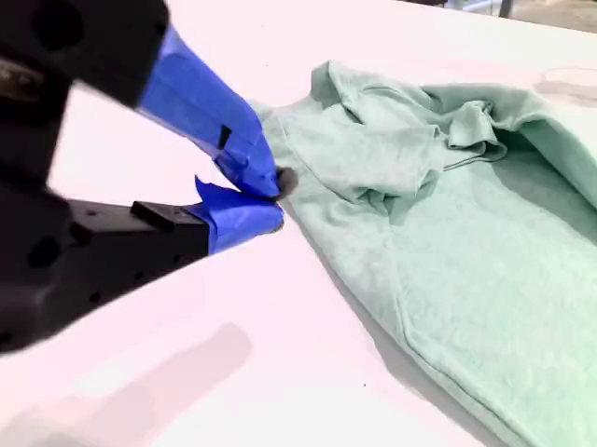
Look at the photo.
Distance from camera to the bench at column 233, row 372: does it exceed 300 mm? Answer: No.
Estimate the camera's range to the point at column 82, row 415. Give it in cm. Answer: 12.5
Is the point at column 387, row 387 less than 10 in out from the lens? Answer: Yes.
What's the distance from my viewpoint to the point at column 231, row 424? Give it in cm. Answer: 12.1
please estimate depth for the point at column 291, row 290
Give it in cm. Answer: 16.2
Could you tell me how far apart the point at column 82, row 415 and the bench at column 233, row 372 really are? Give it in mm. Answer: 45
